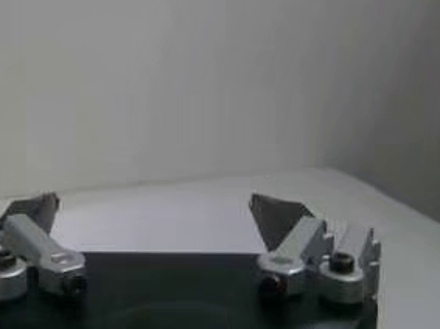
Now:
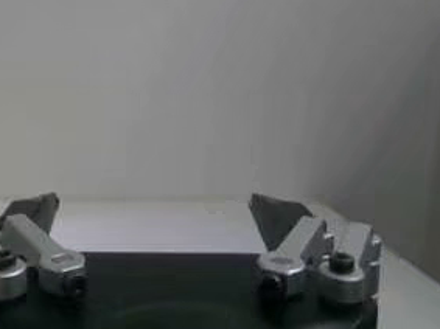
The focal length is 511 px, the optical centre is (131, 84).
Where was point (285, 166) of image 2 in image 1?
[295, 134]
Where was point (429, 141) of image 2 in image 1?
[436, 96]
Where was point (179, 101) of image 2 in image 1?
[185, 81]
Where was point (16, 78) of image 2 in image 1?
[24, 74]
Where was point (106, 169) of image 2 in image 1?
[121, 154]
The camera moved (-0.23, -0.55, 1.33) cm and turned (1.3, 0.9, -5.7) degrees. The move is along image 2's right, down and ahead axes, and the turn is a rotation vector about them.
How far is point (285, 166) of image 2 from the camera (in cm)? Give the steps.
Same point in image 1: (295, 134)
Lens distortion: small
Corrected for the turn = (295, 134) rotated by (-1.3, -0.9, 5.7) degrees = (280, 161)
Shift in x = 280 − 285 = -5 px, too small to triangulate
Estimated depth ≈ 73.8 cm
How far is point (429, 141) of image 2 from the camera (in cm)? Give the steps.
Same point in image 1: (436, 96)
Lens distortion: small
Corrected for the turn = (436, 96) rotated by (-1.3, -0.9, 5.7) degrees = (422, 137)
Shift in x = 422 − 429 = -7 px, too small to triangulate
Estimated depth ≈ 75.7 cm
